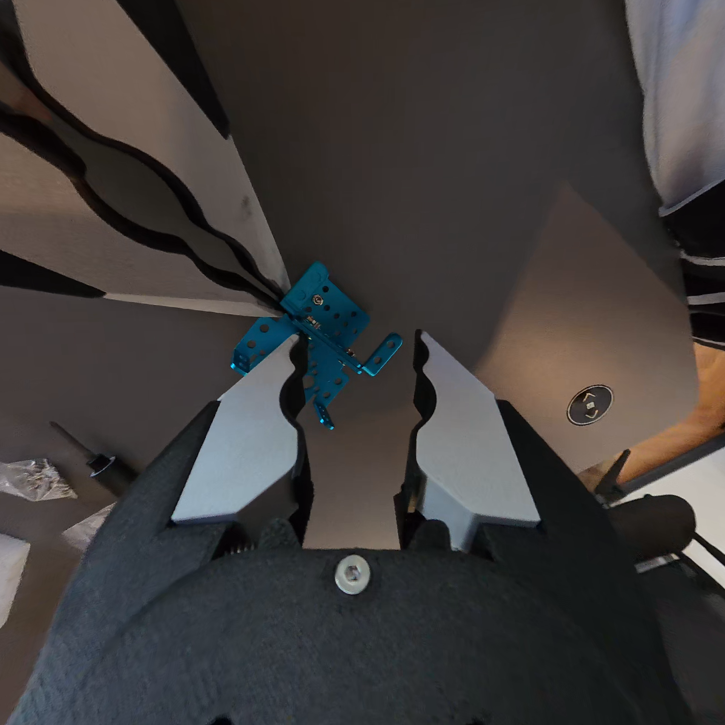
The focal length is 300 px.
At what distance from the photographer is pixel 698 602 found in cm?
136.0

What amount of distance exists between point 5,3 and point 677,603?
230.7 cm

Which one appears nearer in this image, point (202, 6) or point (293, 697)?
point (293, 697)

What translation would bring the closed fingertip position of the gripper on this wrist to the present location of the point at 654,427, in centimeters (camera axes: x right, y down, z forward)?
(23.3, 6.6, 8.9)

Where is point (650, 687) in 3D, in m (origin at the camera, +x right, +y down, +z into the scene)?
(0.040, 0.045, 0.042)

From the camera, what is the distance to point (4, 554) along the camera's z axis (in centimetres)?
21.2

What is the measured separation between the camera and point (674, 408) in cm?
23.4

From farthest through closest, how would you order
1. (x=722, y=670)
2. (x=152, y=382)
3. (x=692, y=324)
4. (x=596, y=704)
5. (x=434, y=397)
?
(x=722, y=670) → (x=692, y=324) → (x=152, y=382) → (x=434, y=397) → (x=596, y=704)

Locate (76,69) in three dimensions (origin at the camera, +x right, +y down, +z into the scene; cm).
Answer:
(-6.2, -6.3, 6.6)

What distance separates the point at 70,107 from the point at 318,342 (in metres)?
0.10

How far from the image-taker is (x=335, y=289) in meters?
0.16

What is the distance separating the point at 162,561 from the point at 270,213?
0.14 metres

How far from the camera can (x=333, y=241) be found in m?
0.16

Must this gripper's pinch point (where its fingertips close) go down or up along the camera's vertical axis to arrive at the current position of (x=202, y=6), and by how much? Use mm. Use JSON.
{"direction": "up", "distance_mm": 123}

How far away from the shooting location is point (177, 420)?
0.19 metres

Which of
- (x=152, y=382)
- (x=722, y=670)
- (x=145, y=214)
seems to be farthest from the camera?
(x=722, y=670)

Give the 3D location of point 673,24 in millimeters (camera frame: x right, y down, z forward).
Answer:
(116, -126, 113)

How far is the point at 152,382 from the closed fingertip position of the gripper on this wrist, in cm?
13.0

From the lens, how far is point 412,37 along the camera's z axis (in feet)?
0.42

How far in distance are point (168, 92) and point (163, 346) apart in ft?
0.42

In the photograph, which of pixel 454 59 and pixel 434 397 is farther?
pixel 454 59

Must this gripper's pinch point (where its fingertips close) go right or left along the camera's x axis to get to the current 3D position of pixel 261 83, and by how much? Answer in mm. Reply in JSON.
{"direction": "left", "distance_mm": 42}

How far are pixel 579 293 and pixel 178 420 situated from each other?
0.859ft

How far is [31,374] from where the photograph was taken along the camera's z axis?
0.559ft

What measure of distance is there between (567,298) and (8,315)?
308 millimetres

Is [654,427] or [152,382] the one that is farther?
[654,427]

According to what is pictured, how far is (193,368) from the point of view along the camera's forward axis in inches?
7.08
